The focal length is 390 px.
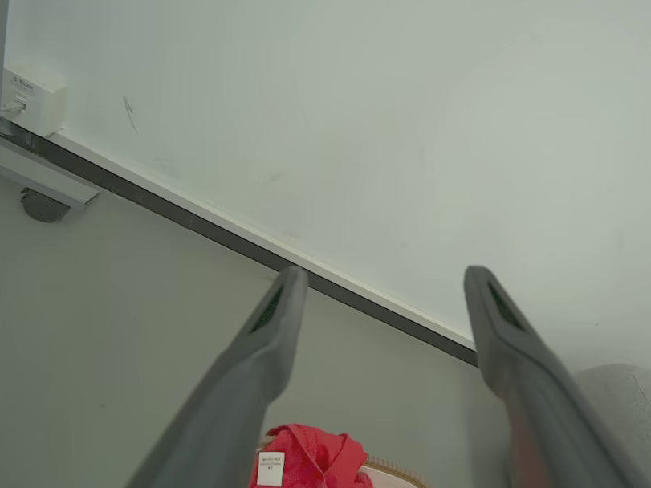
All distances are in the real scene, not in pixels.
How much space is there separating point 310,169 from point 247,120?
0.13 meters

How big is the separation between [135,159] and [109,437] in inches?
18.91

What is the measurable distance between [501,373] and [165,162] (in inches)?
30.50

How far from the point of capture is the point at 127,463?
0.48 metres

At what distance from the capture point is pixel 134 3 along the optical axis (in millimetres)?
619

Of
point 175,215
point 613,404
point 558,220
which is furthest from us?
point 175,215

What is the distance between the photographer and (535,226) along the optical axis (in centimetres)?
69.5

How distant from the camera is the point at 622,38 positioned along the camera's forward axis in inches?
20.27

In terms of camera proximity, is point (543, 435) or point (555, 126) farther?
point (555, 126)

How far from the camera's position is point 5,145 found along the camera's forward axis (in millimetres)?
664

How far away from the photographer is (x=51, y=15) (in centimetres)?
65.0

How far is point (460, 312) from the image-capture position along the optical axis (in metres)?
0.83

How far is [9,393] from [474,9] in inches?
30.64

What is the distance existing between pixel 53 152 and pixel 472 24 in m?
0.75

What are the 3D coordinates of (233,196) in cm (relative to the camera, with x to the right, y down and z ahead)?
(-16.9, -9.1, 77.0)

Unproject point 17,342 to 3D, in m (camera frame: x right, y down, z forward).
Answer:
(-0.390, 0.126, 0.536)

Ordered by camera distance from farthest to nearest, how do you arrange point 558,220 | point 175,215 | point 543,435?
point 175,215, point 558,220, point 543,435

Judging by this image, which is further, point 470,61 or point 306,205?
point 306,205

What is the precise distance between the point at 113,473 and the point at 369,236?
20.75 inches

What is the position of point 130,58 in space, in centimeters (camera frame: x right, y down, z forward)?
(-31.0, -29.8, 66.5)

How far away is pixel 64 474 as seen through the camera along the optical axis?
45.4cm

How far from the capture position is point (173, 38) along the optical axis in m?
0.64

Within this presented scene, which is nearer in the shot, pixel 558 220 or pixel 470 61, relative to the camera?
pixel 470 61
